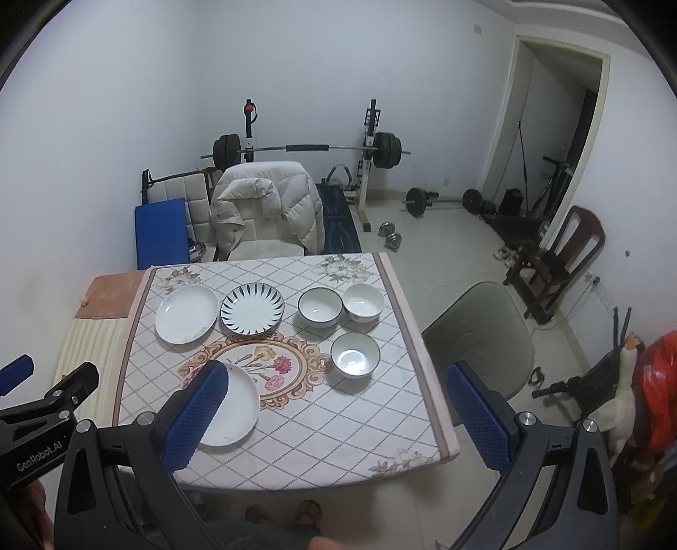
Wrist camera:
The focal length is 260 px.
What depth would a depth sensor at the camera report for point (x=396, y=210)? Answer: The distance between the lens and point (x=396, y=210) is 2.480 m.
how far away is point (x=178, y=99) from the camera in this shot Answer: The distance between the camera and point (x=178, y=99) comes out to 1.175 m.
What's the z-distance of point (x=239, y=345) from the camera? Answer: In this image, the depth of point (x=239, y=345) is roughly 0.611 m.
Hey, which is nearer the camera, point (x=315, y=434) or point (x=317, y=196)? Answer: Of point (x=317, y=196) and point (x=315, y=434), the one nearer the lens is point (x=315, y=434).
